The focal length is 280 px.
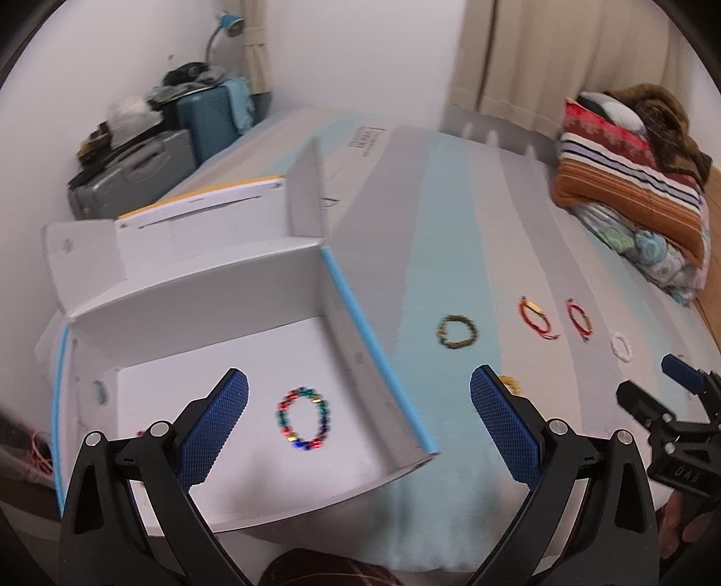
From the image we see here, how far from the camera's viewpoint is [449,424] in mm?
285

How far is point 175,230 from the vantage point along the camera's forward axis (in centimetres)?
40.6

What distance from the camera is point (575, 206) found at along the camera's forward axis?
2.378 feet

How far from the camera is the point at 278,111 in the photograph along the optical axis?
108.5cm

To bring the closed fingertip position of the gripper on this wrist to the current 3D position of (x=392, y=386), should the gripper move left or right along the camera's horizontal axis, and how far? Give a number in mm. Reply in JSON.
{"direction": "right", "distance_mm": 25}

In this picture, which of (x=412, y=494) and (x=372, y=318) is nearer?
(x=412, y=494)

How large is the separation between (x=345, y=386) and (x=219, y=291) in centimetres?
17.7

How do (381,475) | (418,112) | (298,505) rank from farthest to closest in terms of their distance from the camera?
(418,112)
(381,475)
(298,505)

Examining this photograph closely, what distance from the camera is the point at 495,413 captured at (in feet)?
0.276

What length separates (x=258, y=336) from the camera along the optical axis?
343mm

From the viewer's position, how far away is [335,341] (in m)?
0.347

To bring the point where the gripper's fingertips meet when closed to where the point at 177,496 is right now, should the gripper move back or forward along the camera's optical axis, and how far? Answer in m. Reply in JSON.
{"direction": "back", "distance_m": 0.090}

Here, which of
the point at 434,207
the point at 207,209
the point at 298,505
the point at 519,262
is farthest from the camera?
the point at 434,207

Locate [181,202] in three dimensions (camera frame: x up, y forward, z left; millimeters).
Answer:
(166, 397, 312)

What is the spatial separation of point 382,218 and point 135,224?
49.6cm

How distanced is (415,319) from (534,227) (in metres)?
0.522

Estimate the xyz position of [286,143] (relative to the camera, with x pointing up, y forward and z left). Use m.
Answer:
(0.533, 0.840, 0.250)

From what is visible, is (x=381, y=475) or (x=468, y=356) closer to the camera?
(x=381, y=475)

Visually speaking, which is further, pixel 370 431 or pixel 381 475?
pixel 370 431

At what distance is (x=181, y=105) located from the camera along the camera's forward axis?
2.154ft

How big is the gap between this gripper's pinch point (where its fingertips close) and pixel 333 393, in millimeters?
189

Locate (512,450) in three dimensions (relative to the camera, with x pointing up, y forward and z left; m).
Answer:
(-0.049, 0.068, -0.049)

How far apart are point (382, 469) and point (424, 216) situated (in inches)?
20.05

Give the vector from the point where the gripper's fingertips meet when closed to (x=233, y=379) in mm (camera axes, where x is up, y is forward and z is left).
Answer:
(3, -35, 48)

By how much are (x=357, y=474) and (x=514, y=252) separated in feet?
1.734

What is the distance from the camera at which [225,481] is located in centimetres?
21.8

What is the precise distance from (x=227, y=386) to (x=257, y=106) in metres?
1.452
